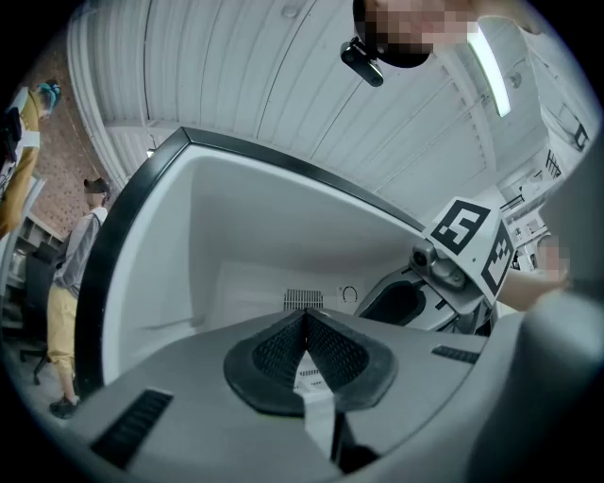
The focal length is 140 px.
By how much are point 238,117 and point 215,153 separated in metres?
1.848

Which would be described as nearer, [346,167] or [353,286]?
[353,286]

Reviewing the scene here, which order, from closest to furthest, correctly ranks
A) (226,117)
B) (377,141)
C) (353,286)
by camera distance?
(353,286), (226,117), (377,141)

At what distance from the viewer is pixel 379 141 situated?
1459 millimetres

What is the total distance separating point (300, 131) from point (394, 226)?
1.779 m

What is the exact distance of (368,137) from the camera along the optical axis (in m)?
1.422

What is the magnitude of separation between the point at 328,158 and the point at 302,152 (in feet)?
1.195

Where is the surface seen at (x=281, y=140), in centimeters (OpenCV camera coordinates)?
(-26.6, -122.1, 149.4)

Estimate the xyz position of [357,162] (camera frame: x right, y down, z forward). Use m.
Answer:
(0.741, -1.096, 1.768)

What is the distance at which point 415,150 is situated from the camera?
1.465 m

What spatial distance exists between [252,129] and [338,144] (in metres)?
1.047

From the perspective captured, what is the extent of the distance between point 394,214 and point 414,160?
2400 millimetres

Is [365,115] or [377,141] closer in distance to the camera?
[365,115]

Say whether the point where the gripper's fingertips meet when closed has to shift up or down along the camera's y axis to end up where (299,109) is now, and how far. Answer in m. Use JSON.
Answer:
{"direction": "up", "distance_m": 1.440}

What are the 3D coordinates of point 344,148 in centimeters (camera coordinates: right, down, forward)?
(52.3, -118.5, 159.3)

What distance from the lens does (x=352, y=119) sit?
1.251 metres

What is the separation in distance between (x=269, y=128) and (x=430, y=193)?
2.971m

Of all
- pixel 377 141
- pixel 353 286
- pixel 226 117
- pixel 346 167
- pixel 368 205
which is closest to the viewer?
pixel 368 205

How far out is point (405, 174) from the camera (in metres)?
1.843

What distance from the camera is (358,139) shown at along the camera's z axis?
4.793 feet

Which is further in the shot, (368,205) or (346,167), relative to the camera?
(346,167)

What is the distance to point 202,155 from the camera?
0.248 ft

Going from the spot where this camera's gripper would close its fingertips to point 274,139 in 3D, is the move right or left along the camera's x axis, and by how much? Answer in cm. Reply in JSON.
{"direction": "left", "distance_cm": 36.4}

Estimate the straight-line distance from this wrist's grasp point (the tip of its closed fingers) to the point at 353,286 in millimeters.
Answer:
252

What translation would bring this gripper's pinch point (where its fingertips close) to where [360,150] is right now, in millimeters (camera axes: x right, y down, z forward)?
(733, -1236, 1485)

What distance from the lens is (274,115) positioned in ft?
4.029

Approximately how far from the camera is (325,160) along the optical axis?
176.3 centimetres
